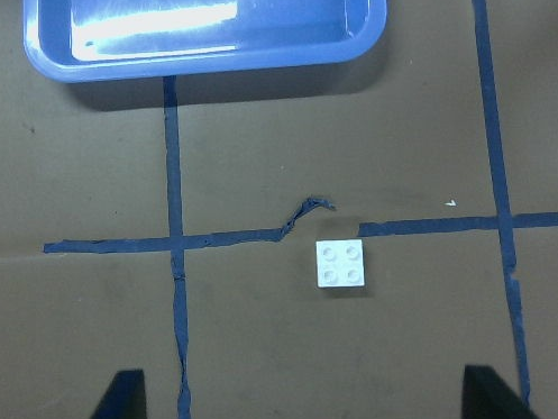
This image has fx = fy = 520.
The white block has a width of 0.031 meters.
From where the picture was taken, the white block is about 0.359 meters away.
